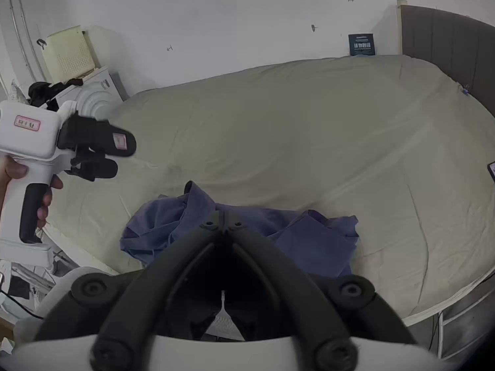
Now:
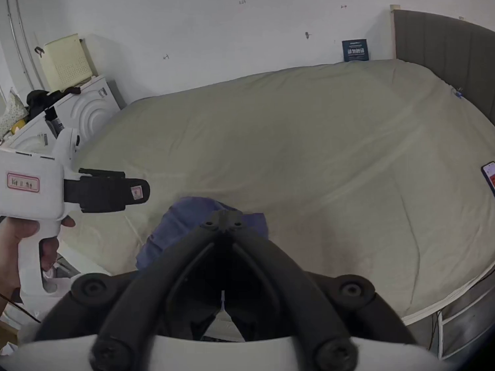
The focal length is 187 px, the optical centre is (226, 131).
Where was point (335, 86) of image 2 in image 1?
[341, 79]
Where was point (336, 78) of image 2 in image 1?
[343, 71]
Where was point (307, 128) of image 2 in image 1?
[313, 120]
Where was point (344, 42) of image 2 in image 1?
[350, 36]
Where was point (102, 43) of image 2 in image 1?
[105, 35]
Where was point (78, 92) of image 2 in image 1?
[80, 83]
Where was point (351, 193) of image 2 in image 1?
[359, 188]
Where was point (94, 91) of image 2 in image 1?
[97, 83]
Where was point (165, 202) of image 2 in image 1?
[166, 194]
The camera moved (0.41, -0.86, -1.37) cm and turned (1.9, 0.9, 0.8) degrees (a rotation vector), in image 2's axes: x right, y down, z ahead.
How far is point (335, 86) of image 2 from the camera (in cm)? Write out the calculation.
In image 1: (341, 79)
Lens distortion: too large to triangulate
Depth by eye ≈ 68.2 cm
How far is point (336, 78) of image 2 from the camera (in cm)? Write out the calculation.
In image 1: (343, 71)
Lens distortion: too large to triangulate
Depth by eye ≈ 74.4 cm
